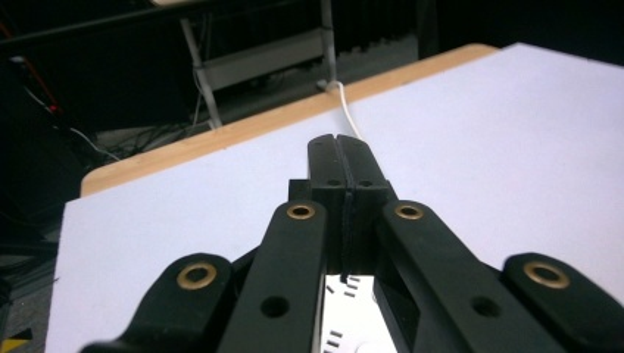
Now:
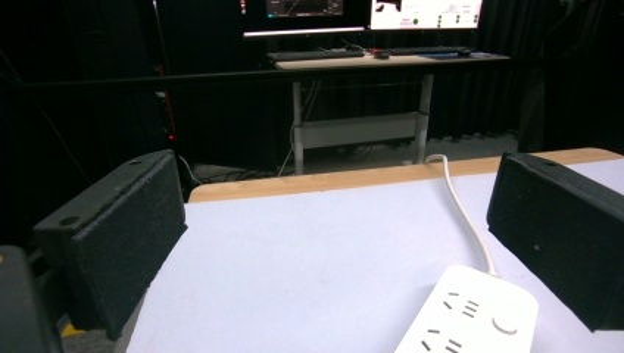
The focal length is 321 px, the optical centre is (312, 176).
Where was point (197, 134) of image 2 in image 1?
[85, 99]
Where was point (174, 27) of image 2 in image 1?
out of view
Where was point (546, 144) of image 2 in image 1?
[441, 43]
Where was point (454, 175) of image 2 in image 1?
[352, 102]
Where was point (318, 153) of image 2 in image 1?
[232, 90]
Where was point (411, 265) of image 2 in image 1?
hidden
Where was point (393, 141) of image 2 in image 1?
[305, 63]
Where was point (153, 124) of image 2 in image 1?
[18, 100]
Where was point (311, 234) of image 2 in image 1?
[219, 199]
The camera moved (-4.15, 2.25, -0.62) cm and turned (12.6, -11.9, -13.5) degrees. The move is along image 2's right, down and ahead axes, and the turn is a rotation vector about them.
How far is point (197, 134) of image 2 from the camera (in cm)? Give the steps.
In image 1: (85, 99)
Lens distortion: small
Corrected for the turn = (85, 99) rotated by (-12.6, 11.9, 13.5) degrees = (192, 139)
Parallax in x = 192 − 197 = -5 px, too small to triangulate
Estimated depth ≈ 208.2 cm
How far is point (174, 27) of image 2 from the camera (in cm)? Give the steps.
In image 1: out of view, so can't triangulate
Estimated depth ≈ 180.1 cm
